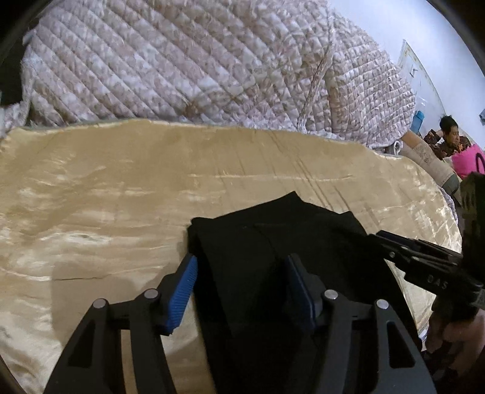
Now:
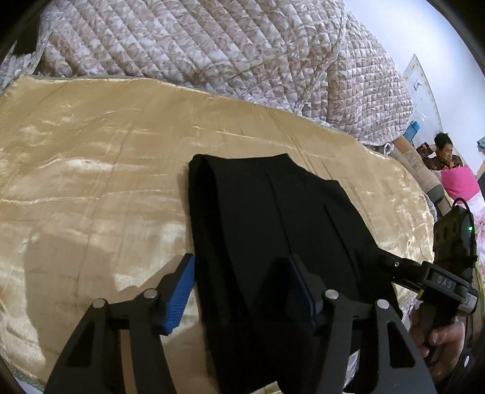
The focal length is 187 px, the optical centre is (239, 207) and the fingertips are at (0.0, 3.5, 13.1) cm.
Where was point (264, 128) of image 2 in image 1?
[267, 159]
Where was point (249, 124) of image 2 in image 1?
[251, 157]
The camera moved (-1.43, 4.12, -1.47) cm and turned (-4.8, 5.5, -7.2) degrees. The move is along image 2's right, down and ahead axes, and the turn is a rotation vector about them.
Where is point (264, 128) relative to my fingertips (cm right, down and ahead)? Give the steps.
Match in image 1: (267, 159)
Lens distortion: too large to triangulate
Depth ≈ 29.9 cm
Right of the camera ≈ 4.3 cm
Down from the camera ≈ -13.6 cm
Offset = (right, down, depth) - fingertips = (4.3, -13.6, 29.9) - (0.0, 3.5, 13.1) = (4.3, -17.1, 16.8) cm
Between the fingers? no
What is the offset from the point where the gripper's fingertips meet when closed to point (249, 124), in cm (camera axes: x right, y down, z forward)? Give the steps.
Match in image 1: (251, 157)
Lens distortion: too large to triangulate
Depth ≈ 29.2 cm
Right of the camera ≈ 1.8 cm
Down from the camera ≈ -14.1 cm
Offset = (right, down, depth) - fingertips = (1.8, -14.1, 29.2) - (0.0, 3.5, 13.1) = (1.8, -17.6, 16.1) cm
Between the fingers? no
